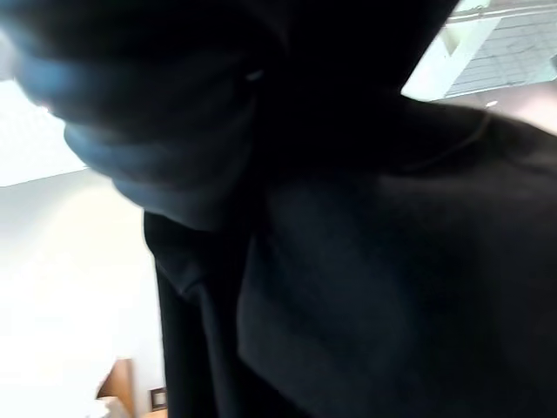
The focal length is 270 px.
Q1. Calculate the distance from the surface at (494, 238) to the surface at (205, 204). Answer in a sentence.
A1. My estimate is 3.1 inches.

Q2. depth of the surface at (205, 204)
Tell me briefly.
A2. Roughly 3.3 inches.

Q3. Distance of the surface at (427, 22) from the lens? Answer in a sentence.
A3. Its depth is about 3.2 inches.

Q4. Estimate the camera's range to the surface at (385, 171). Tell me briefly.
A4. 3.3 inches.

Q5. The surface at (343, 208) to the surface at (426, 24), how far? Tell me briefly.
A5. Somewhere around 2.4 inches.

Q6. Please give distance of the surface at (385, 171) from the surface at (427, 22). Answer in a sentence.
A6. It comes to 1.8 inches.

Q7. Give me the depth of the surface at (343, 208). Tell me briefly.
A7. 3.2 inches from the camera.

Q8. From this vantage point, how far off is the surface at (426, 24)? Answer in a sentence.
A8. It's roughly 3.3 inches from the lens.

